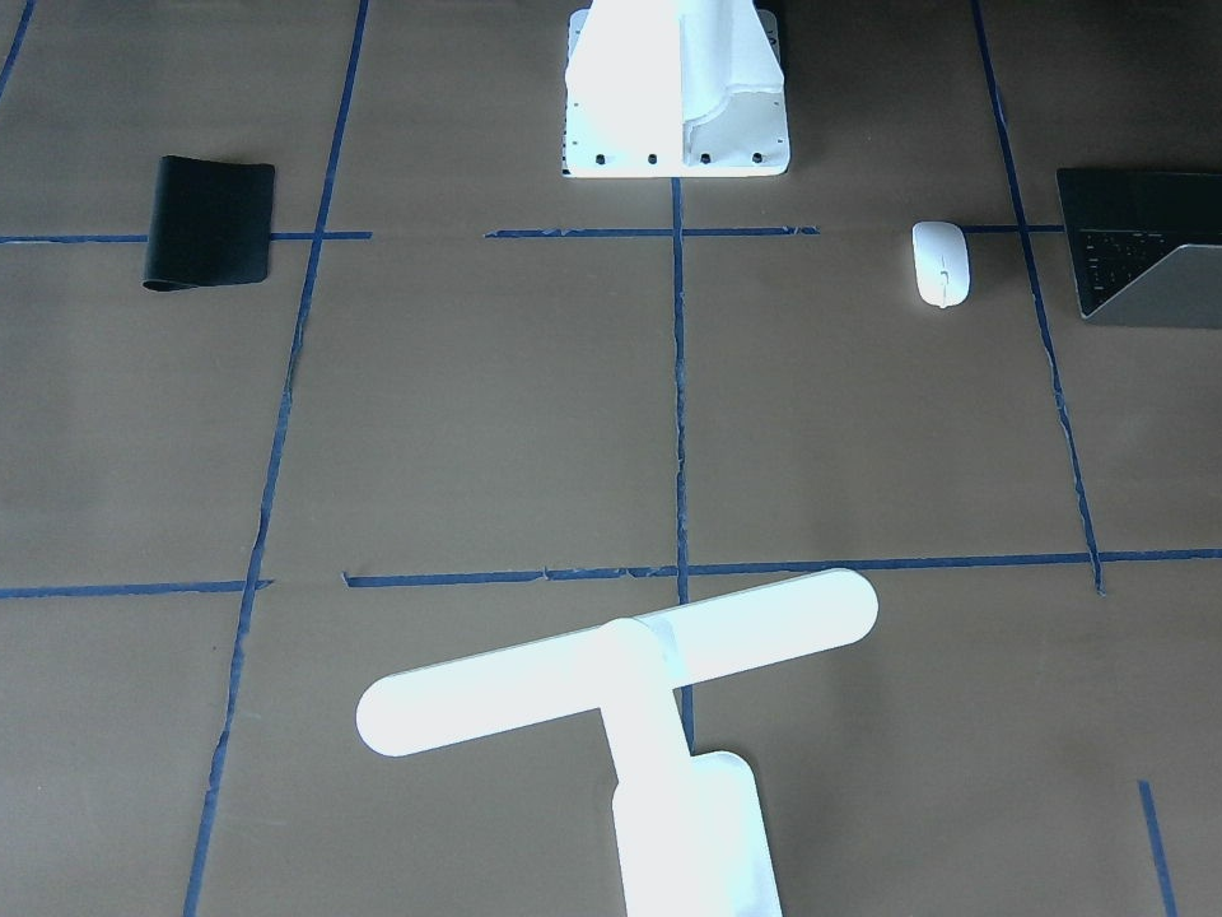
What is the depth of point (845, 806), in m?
0.756
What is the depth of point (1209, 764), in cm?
78.4
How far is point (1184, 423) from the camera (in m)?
0.923
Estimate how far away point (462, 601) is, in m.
0.815
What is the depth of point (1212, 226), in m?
1.023
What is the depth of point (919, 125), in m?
1.079
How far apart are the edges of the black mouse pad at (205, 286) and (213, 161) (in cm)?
15.9
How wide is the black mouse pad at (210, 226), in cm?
13.2
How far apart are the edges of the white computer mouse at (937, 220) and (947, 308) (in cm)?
10.9
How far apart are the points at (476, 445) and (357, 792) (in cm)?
33.3
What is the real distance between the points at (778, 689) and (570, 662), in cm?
36.7
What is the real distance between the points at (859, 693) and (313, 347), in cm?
65.7
